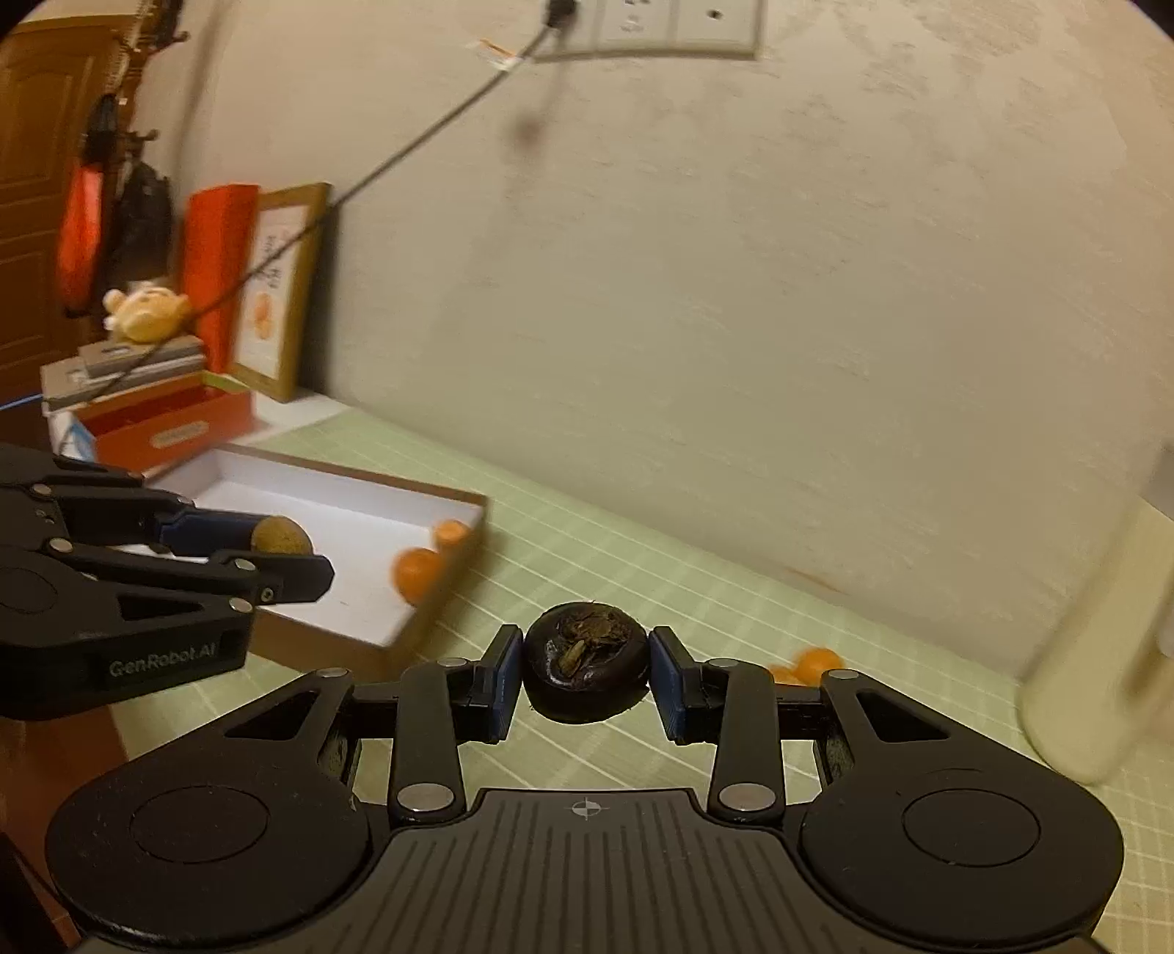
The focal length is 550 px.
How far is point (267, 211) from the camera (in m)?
0.740
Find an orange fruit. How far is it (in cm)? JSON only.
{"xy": [417, 568], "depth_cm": 38.4}
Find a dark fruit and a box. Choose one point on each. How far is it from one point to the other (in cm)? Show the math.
Dark fruit: pixel (585, 654), depth ≈ 13.2 cm
Box: pixel (360, 518), depth ≈ 48.8 cm
Difference across the image ≈ 21.4 cm
Depth difference = 48.8 − 13.2 = 35.6 cm
Straight-line distance = √(difference across the image² + depth difference²) = √(21.4² + 35.6²) = 41.5 cm
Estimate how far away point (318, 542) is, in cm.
44.2
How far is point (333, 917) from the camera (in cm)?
3.6
